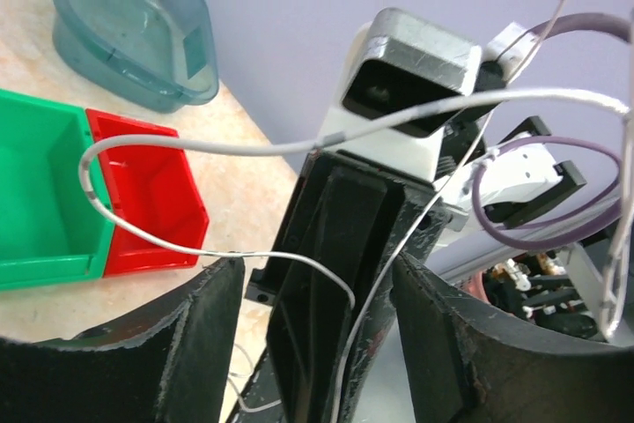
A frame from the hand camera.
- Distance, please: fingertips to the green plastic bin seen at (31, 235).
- 36.9 cm
